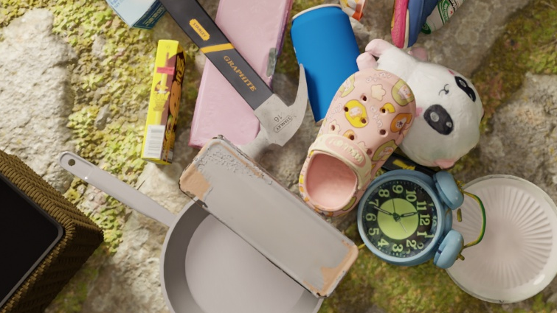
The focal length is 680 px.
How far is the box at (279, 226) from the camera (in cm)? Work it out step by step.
Opposite edges: (194, 157), (343, 276)
Actual size across the view ~ 21.7 cm
Size in pixels = sqrt((343 - 194)**2 + (276 - 157)**2) = 191 px
Distance = focal length * actual size / size in pixels = 680 * 21.7 / 191 = 77.3 cm
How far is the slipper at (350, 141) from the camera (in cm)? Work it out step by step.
Opposite edges: (391, 73), (321, 213)
Actual size across the view ~ 17.7 cm
Size in pixels = sqrt((391 - 321)**2 + (213 - 73)**2) = 157 px
Distance = focal length * actual size / size in pixels = 680 * 17.7 / 157 = 76.7 cm
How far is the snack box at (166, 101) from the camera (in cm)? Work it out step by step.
Opposite edges: (174, 40), (155, 163)
Actual size across the view ~ 15.5 cm
Size in pixels = sqrt((174 - 155)**2 + (163 - 40)**2) = 124 px
Distance = focal length * actual size / size in pixels = 680 * 15.5 / 124 = 85.0 cm
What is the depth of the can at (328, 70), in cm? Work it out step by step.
Opposite edges: (295, 15), (325, 116)
Actual size across the view ~ 13.3 cm
Size in pixels = sqrt((325 - 295)**2 + (116 - 15)**2) = 105 px
Distance = focal length * actual size / size in pixels = 680 * 13.3 / 105 = 86.1 cm
